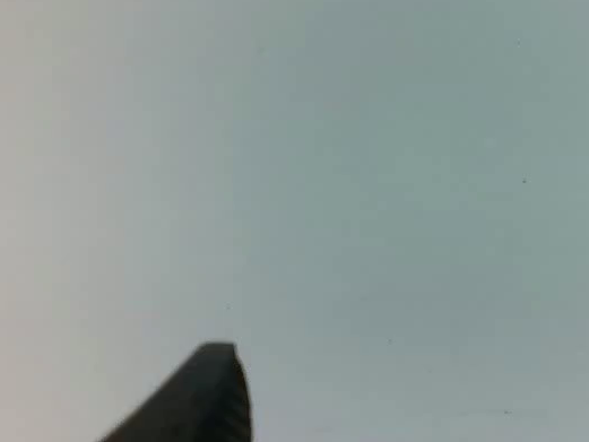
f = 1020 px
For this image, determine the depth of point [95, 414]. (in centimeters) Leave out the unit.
29.1

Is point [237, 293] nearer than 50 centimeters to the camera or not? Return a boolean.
True

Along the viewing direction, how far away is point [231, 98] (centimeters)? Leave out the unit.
37.8

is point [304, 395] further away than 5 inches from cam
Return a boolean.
True

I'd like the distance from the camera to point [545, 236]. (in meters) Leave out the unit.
0.310

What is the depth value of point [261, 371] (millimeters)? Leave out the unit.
292

